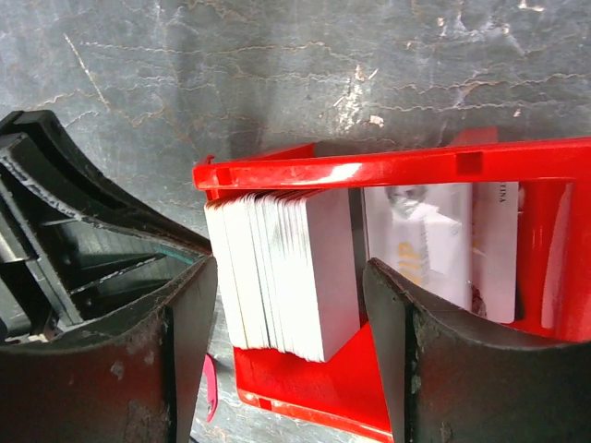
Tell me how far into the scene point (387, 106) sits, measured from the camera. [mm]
~184mm
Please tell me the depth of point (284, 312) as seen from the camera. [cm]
~18.2cm
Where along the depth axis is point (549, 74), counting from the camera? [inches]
~5.9in
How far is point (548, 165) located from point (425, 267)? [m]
~0.098m
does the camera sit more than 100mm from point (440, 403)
no
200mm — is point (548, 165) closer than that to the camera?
yes
